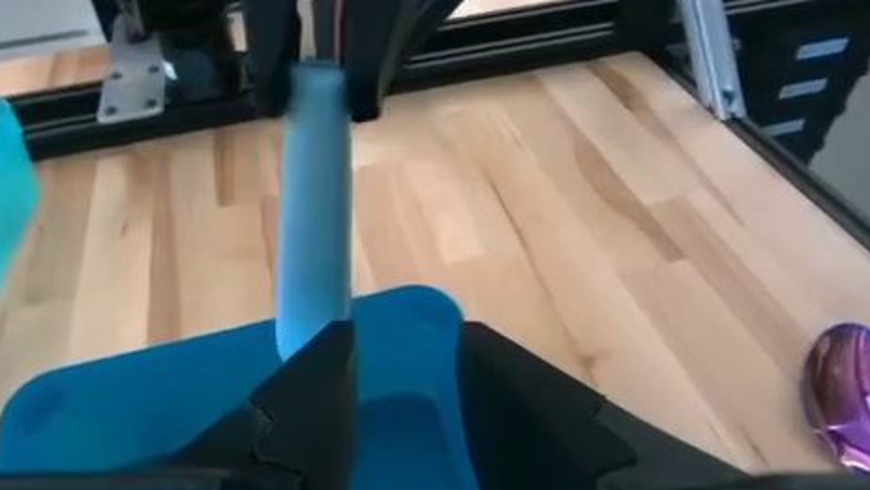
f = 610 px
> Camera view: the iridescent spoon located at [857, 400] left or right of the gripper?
right
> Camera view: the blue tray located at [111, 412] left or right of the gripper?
left
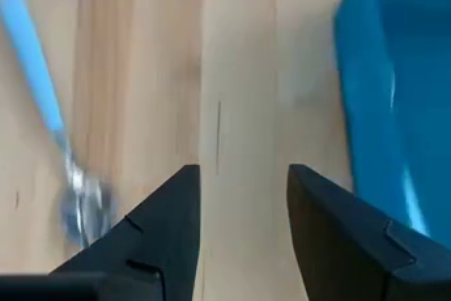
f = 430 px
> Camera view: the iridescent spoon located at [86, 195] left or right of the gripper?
left
